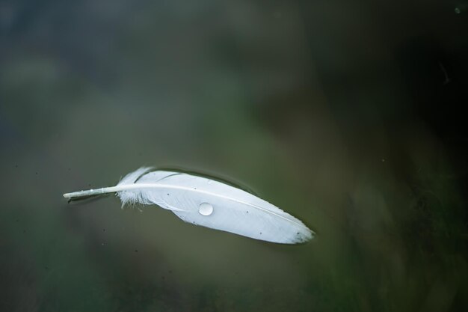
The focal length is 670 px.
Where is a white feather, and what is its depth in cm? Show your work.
Location: (211, 197)
Edge pixels: (63, 194), (312, 233)
Size in the image = √((312 − 63)² + (233 − 194)²) = 252 px
Physical size ≈ 11.3 cm
Depth = focal length × physical size / size in the image = 670 × 11.3 / 252 = 30.0 cm
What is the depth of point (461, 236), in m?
0.297
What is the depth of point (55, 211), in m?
0.309
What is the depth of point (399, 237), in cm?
29.7
